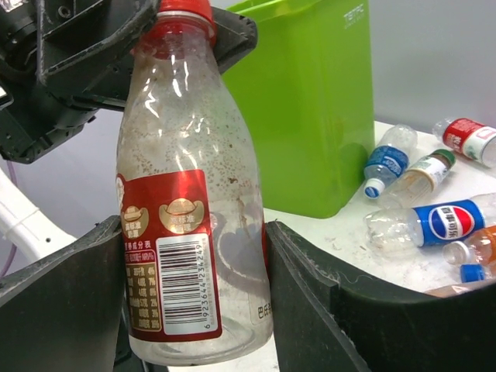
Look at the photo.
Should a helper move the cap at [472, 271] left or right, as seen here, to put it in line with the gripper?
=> left
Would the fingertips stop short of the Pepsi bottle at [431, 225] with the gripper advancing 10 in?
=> No
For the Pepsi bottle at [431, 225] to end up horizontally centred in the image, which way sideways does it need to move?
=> left
